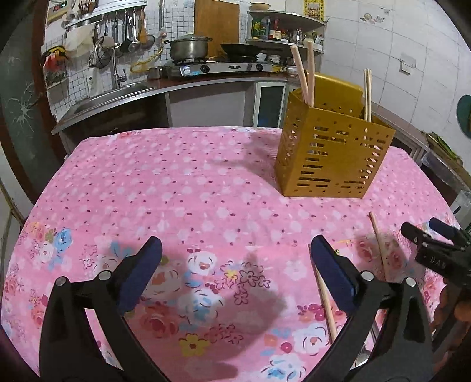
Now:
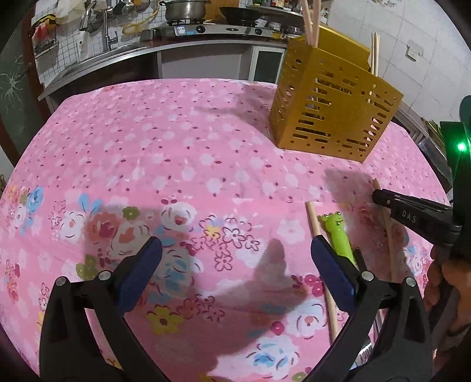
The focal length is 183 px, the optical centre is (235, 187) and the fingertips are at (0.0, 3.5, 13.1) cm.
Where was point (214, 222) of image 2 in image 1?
[232, 266]
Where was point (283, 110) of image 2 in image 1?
[287, 163]
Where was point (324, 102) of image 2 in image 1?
[322, 154]
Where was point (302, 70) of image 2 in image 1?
[301, 129]
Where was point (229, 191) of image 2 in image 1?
[243, 240]
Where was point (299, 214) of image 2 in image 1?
[302, 255]
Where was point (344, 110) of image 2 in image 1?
[341, 157]
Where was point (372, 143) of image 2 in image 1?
[369, 179]
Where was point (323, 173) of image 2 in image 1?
[324, 215]
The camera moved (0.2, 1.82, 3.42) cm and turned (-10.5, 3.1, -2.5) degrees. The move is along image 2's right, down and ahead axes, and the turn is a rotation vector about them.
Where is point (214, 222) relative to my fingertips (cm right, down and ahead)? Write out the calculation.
Same point in image 1: (232, 266)
Lens distortion: small
With the camera's turn undone = (232, 266) rotated by (10.5, -3.1, 2.5) degrees = (220, 229)
Disparity in y = 229 − 222 = 7 px, too small to triangulate
Depth by eye ≈ 14.8 cm
Right of the camera = (x − centre x) × depth / focal length = (214 − 235) × 14.8 / 183 = -1.7 cm
Down from the camera = (y − centre y) × depth / focal length = (222 − 187) × 14.8 / 183 = 2.8 cm
From the fingertips = (right, down, depth) − fingertips = (-1.7, 2.8, 14.8) − (0.0, 3.5, 13.1) = (-1.7, -0.7, 1.7) cm
Is that point where the fingertips would close? no
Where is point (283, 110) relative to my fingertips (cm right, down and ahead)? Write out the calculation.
Same point in image 1: (287, 163)
Lens distortion: too large to triangulate
Depth by eye ≈ 19.8 cm
Right of the camera ≈ 5.8 cm
Down from the camera ≈ -9.1 cm
From the fingertips = (right, down, depth) − fingertips = (5.8, -9.1, 19.8) − (0.0, 3.5, 13.1) = (5.8, -12.6, 6.7) cm
Is that point where the fingertips would close? no
